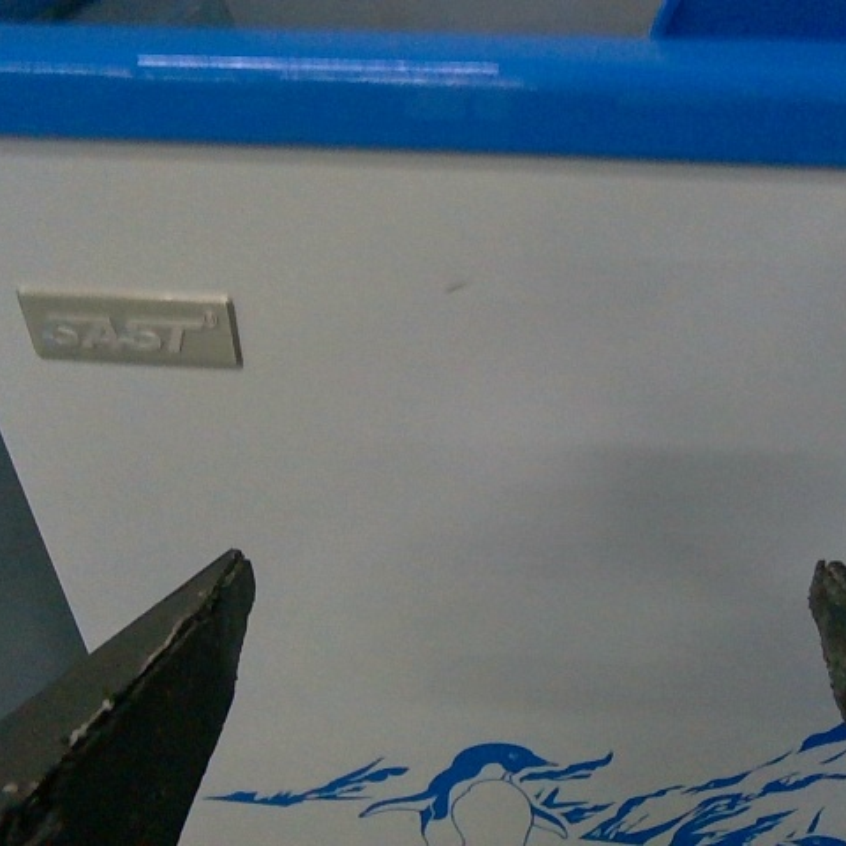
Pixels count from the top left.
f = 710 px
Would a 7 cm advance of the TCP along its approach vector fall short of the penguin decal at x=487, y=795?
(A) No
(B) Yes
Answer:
B
